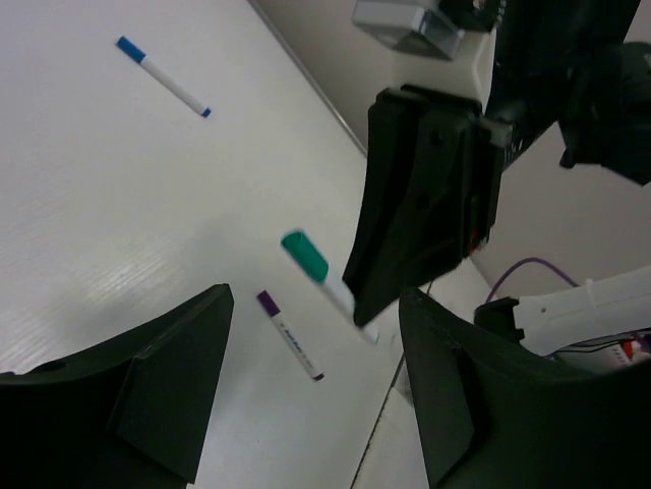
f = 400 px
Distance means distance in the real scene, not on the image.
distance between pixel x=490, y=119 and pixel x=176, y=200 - 13.2 inches.
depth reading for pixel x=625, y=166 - 9.6 inches.
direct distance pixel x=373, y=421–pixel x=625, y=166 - 15.4 inches.
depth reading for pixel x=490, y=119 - 7.6 inches.
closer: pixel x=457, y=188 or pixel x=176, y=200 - Pixel x=457, y=188.
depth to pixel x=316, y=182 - 23.9 inches.
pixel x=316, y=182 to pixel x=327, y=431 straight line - 13.5 inches.
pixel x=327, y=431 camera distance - 17.6 inches.
